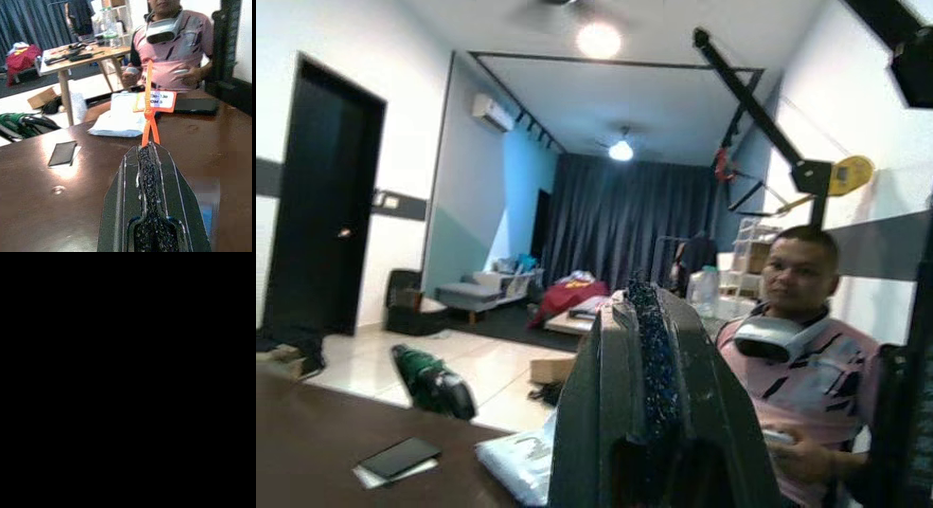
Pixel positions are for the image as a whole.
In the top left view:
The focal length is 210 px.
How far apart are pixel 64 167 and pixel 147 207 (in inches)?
17.43

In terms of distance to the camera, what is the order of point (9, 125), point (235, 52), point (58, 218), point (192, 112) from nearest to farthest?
point (58, 218), point (192, 112), point (9, 125), point (235, 52)

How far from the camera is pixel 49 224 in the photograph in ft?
1.18

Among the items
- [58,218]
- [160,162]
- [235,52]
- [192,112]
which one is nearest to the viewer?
[160,162]

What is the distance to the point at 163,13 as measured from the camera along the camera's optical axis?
0.96 m

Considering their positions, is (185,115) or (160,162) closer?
(160,162)

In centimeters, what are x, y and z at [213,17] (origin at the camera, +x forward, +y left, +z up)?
(89.8, -36.7, 45.3)

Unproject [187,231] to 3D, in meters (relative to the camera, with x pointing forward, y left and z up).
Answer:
(0.062, -0.018, -0.031)

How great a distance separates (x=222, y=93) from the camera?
963 mm

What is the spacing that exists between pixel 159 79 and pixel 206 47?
26.4 centimetres

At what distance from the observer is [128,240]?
0.06 m

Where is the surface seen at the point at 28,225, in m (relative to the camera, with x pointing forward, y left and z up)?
(0.363, 0.167, -0.172)

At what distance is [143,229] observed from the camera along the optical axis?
0.213 ft

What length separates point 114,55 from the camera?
134.0cm

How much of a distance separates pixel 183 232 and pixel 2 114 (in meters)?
0.83

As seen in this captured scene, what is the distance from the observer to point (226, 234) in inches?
11.61

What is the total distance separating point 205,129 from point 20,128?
1.933 feet

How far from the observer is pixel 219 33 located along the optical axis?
90.5cm

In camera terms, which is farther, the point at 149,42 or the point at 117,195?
the point at 149,42

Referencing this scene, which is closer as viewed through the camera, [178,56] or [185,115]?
[185,115]

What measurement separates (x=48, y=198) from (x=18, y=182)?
0.334 feet

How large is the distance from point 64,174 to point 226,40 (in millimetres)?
850

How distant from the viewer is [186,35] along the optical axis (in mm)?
981
